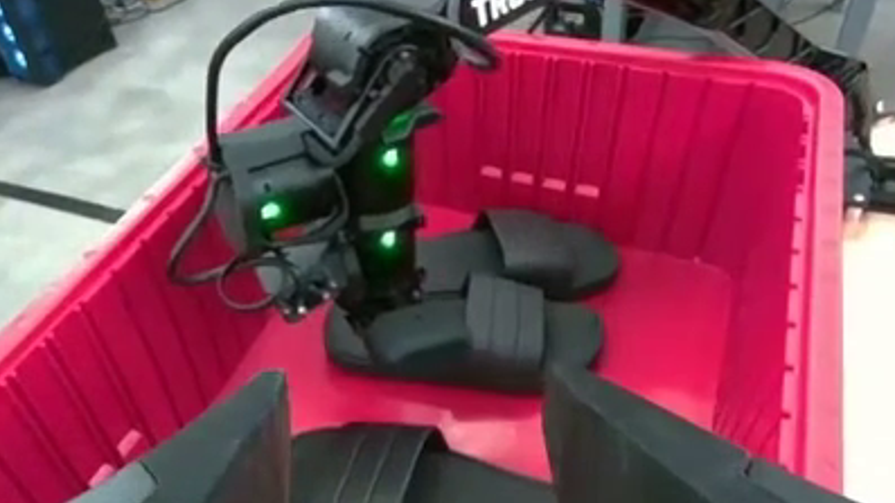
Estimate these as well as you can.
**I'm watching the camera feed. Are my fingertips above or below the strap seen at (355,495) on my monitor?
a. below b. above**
b

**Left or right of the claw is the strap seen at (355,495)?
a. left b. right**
a

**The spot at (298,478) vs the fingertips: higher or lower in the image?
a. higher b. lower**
b

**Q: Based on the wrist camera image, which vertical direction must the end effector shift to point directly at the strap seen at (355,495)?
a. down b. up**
a

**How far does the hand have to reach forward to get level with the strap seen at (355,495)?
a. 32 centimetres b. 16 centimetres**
a

